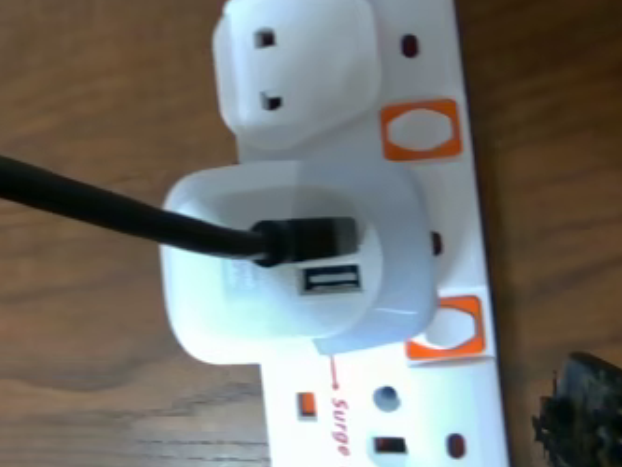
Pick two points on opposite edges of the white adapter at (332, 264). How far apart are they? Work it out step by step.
Actual span: about 8.6 cm
Opposite edges: (165, 285), (482, 247)
Span in the image = sqrt((482 - 165)^2 + (285 - 247)^2) = 319 px
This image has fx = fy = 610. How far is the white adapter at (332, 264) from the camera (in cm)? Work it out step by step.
Depth = focal length * actual span / span in the image = 610 * 8.6 / 319 = 16.4 cm
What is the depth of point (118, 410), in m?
0.222
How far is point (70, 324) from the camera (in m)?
0.229
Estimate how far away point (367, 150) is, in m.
0.166
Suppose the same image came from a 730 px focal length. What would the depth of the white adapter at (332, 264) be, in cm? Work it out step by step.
Depth = focal length * actual span / span in the image = 730 * 8.6 / 319 = 19.7 cm
